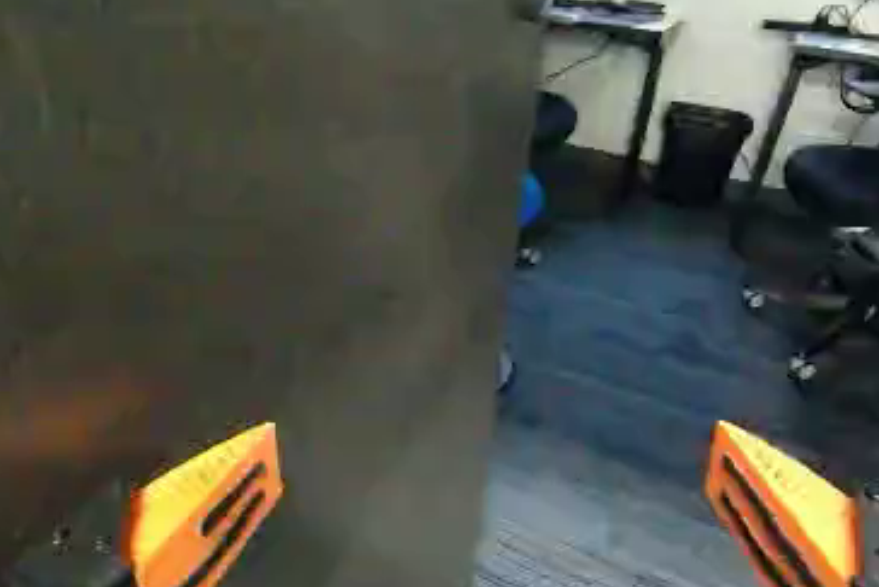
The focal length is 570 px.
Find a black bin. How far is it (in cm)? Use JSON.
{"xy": [703, 138], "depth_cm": 250.2}
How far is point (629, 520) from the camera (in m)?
1.211
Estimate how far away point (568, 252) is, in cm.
219.6
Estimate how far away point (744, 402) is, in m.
1.550
